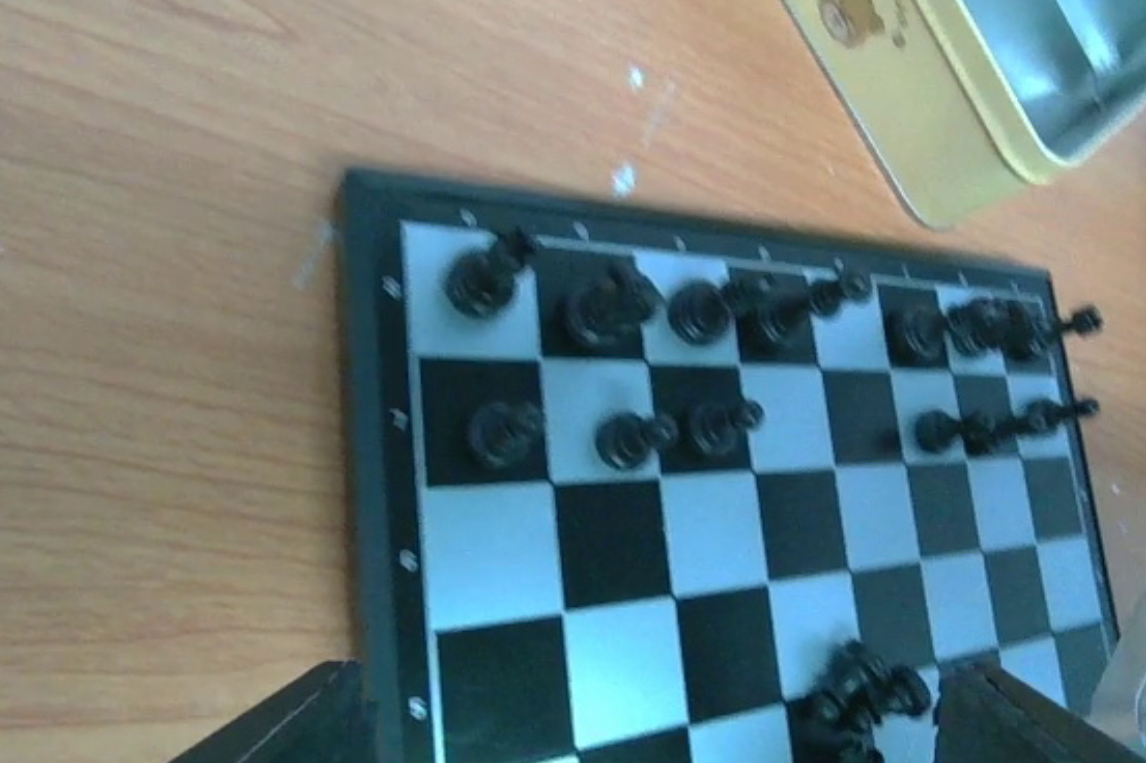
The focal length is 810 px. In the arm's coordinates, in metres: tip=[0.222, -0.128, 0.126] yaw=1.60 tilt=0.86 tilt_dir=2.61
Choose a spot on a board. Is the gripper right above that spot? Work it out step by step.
Board: at (599, 643)
Where the gripper would land: (423, 679)
Offset right in the picture ~ 0.042 m
Offset up in the picture ~ 0.008 m
Picture right, in the arm's axes = (cos(yaw), sin(yaw)) = (cos(1.60), sin(1.60)) = (-0.029, 1.000)
Picture up, in the arm's axes = (-sin(yaw), cos(yaw)) = (-1.000, -0.029)
Move = offset right * picture right + offset up * picture up = 0.042 * (-0.029, 1.000) + 0.008 * (-1.000, -0.029) = (-0.009, 0.042) m
New position = tip + move = (0.222, -0.128) + (-0.009, 0.042) = (0.213, -0.086) m
Distance to move = sqrt((-0.009)**2 + 0.042**2) = 0.043 m
Lined up (within 0.02 m)? 0.043 >= 0.02, so no
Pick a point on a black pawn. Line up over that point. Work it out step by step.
Black pawn: at (626, 438)
Where the gripper would land: (423, 679)
Offset right in the picture ~ 0.046 m
Offset up in the picture ~ 0.058 m
Picture right, in the arm's axes = (cos(yaw), sin(yaw)) = (cos(1.60), sin(1.60)) = (-0.029, 1.000)
Picture up, in the arm's axes = (-sin(yaw), cos(yaw)) = (-1.000, -0.029)
Move = offset right * picture right + offset up * picture up = 0.046 * (-0.029, 1.000) + 0.058 * (-1.000, -0.029) = (-0.059, 0.044) m
New position = tip + move = (0.222, -0.128) + (-0.059, 0.044) = (0.163, -0.084) m
Distance to move = sqrt((-0.059)**2 + 0.044**2) = 0.074 m
Lined up before moving (within 0.02 m)? 0.074 >= 0.02, so no
